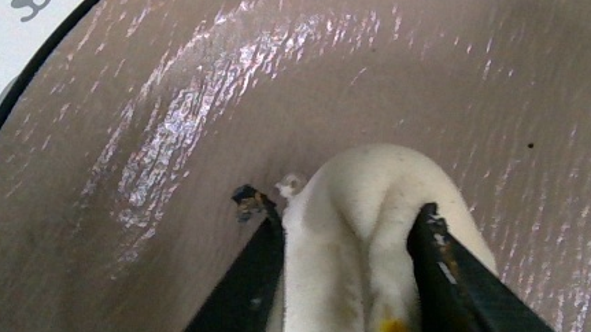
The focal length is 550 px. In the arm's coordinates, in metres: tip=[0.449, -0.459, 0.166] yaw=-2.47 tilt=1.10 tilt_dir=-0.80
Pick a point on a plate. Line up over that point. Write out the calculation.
Plate: pixel (516, 32)
Where the gripper would land: (339, 231)
Offset right in the picture ≈ 0.051 m
Offset up in the picture ≈ 0.073 m
Picture right, in the arm's axes = (cos(yaw), sin(yaw)) = (cos(-2.47), sin(-2.47)) = (-0.783, -0.622)
Picture up, in the arm's axes = (-sin(yaw), cos(yaw)) = (0.622, -0.783)
Move = offset right * picture right + offset up * picture up = 0.051 * (-0.783, -0.622) + 0.073 * (0.622, -0.783) = (0.005, -0.089) m
New position = tip + move = (0.449, -0.459) + (0.005, -0.089) = (0.454, -0.548) m
Distance to move = sqrt(0.005^2 + (-0.089)^2) = 0.089 m
Lined up to begin with (within 0.02 m)? 0.089 >= 0.02, so no
